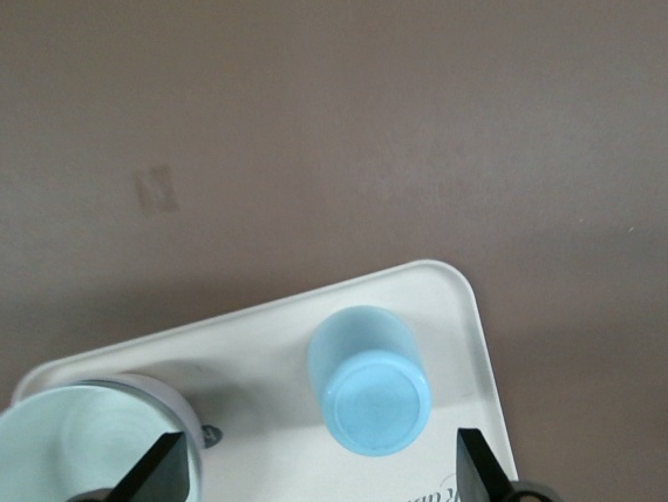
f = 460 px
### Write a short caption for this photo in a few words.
Blue cup and pale bowl on a white tray

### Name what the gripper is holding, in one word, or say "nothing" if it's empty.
Nothing

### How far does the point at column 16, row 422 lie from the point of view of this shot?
251 mm

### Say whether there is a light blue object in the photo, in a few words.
Yes, there is.

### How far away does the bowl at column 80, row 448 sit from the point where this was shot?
283 mm

